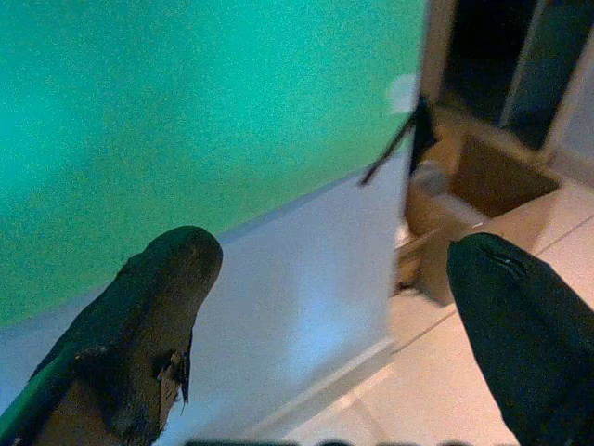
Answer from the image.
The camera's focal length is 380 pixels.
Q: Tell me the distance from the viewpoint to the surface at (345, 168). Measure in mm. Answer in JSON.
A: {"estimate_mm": 442}
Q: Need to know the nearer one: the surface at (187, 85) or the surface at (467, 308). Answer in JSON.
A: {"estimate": "surface at (467, 308)"}
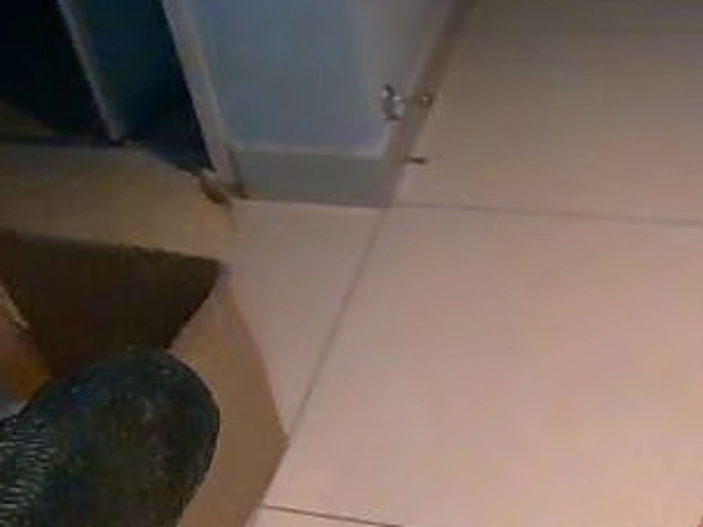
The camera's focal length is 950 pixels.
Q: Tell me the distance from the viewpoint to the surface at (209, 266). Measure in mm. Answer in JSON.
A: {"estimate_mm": 890}
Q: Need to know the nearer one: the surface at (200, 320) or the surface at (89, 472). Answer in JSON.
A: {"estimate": "surface at (89, 472)"}
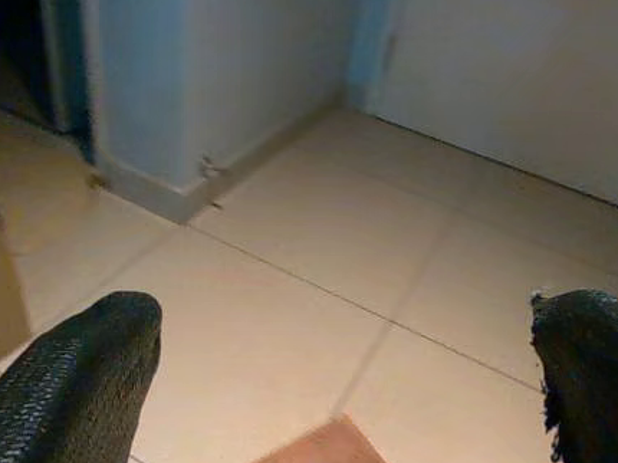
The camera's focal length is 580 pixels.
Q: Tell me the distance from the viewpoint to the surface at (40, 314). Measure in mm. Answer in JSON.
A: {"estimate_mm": 1084}
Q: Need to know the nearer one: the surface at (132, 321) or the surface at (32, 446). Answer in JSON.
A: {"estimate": "surface at (32, 446)"}
